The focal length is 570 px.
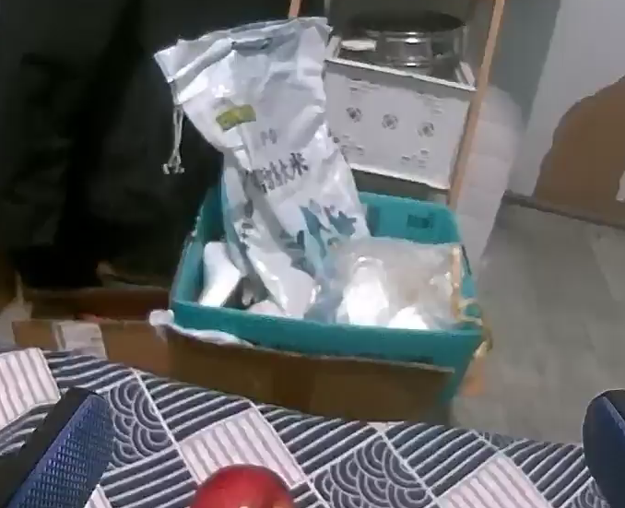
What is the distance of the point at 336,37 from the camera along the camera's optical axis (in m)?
0.864

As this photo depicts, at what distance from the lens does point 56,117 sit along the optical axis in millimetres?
631

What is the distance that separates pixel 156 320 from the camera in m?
0.629

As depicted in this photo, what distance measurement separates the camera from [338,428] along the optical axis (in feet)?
1.455

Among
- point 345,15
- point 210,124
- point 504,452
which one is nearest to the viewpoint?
point 504,452

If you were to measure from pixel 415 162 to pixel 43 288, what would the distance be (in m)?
0.652

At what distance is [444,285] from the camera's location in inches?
23.60

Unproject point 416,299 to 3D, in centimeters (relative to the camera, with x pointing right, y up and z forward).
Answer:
(11.9, -5.2, 64.6)

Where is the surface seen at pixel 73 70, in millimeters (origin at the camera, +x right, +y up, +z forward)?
(-281, 210, 597)

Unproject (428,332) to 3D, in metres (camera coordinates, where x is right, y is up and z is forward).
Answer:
(0.125, -0.085, 0.605)

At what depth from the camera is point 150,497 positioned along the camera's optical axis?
0.389 m

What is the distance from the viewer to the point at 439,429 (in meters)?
0.455

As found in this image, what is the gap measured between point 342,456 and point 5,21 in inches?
23.01

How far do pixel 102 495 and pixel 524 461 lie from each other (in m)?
0.339

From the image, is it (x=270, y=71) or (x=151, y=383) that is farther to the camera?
(x=270, y=71)

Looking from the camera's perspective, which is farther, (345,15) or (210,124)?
(345,15)

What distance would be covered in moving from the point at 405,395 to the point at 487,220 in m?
0.687

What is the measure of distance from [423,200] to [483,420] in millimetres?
431

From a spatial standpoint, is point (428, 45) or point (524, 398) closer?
point (428, 45)

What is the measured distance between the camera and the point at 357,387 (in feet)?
2.140

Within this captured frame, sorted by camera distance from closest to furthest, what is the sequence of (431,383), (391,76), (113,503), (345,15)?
1. (113,503)
2. (431,383)
3. (391,76)
4. (345,15)

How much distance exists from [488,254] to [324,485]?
114.9 centimetres

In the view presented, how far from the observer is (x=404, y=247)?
0.614m
